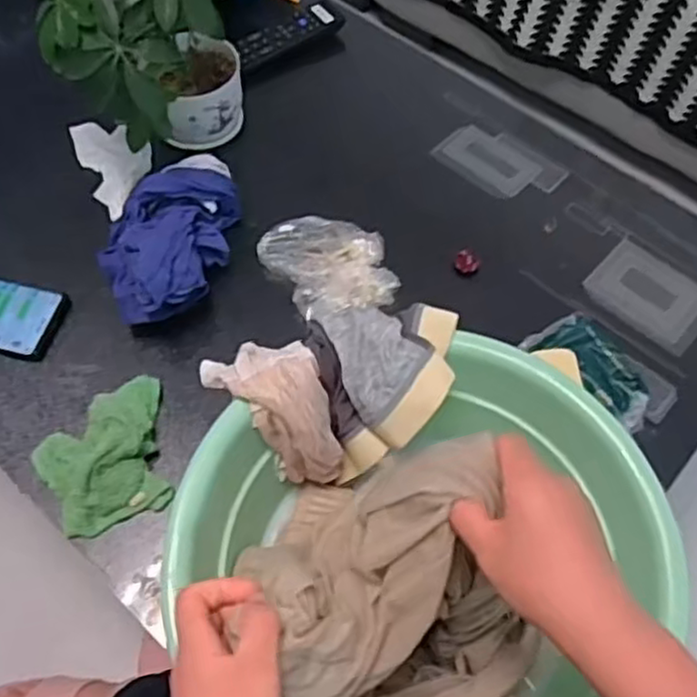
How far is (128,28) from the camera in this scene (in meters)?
0.628

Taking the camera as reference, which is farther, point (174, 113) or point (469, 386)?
point (174, 113)

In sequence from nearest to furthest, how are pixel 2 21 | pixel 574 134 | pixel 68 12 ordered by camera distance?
1. pixel 68 12
2. pixel 2 21
3. pixel 574 134

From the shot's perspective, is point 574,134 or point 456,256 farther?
point 574,134

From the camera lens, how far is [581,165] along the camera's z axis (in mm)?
827

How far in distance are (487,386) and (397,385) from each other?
0.084m

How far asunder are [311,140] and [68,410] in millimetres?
417

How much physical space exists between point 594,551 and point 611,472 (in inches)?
7.35

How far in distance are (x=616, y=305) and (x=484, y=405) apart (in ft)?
0.812

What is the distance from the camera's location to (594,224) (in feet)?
2.631

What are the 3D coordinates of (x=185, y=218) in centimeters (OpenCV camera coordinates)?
(-15.8, -12.7, 71.5)

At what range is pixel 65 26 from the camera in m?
0.628

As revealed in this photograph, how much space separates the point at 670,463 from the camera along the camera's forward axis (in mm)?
708

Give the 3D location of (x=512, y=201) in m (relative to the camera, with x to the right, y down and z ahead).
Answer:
(0.184, -0.164, 0.812)

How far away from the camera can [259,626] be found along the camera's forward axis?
0.383 m

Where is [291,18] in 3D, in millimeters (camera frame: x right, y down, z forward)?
(-72, -417, 929)

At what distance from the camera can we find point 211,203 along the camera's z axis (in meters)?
0.754

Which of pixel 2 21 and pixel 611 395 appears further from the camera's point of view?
pixel 2 21

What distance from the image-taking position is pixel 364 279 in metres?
0.736

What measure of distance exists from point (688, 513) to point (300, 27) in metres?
1.150

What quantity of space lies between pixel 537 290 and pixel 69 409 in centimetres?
48.1

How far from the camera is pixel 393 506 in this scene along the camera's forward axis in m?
0.421

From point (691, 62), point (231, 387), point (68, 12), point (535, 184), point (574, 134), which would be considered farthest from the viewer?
point (574, 134)
